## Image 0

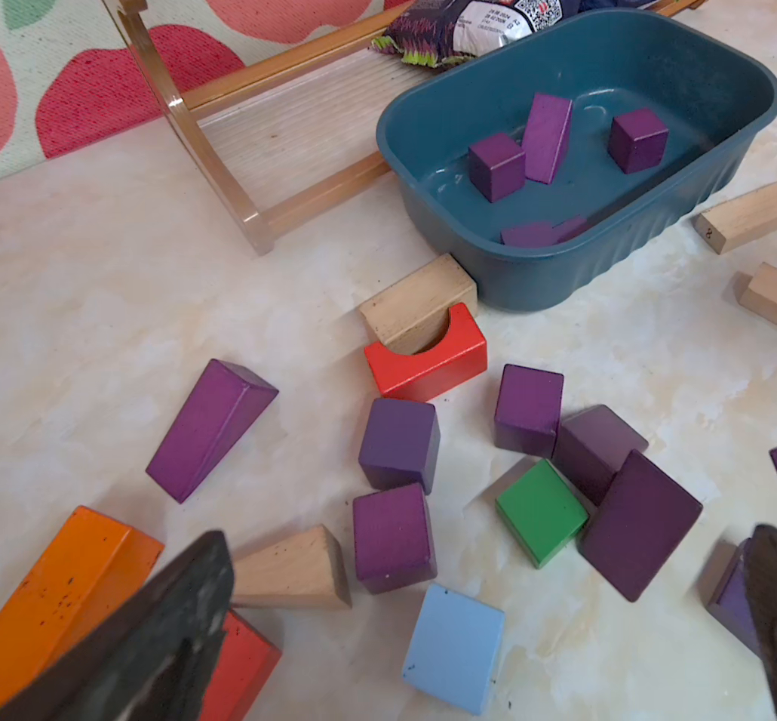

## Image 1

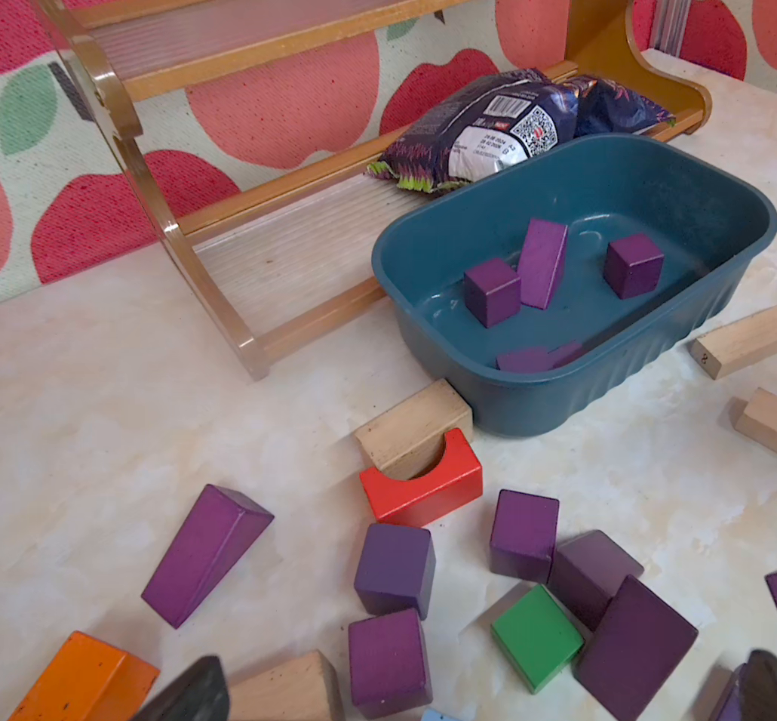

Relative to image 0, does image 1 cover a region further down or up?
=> up
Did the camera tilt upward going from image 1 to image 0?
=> no
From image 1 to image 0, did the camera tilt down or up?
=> down
